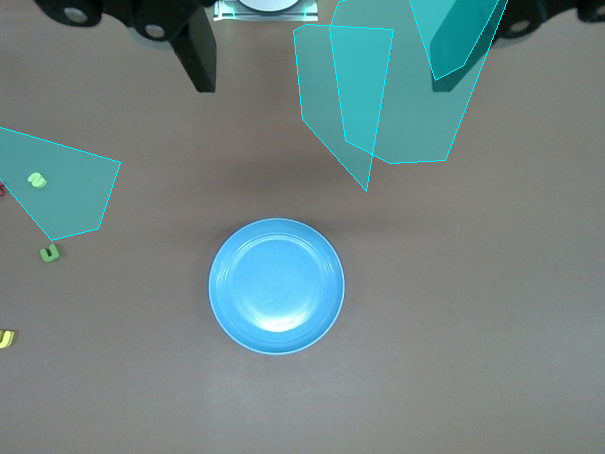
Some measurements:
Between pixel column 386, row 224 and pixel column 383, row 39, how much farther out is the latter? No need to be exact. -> 90 millimeters
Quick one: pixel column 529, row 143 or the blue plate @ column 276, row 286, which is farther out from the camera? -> pixel column 529, row 143
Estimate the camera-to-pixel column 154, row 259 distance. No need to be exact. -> 559 millimeters
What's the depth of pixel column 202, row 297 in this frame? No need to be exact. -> 548 millimeters
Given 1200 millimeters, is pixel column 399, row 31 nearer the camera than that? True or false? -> true
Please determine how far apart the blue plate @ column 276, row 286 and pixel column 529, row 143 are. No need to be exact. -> 502 millimeters
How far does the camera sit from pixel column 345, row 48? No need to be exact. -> 668 millimeters
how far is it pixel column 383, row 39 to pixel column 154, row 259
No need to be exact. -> 561 millimeters
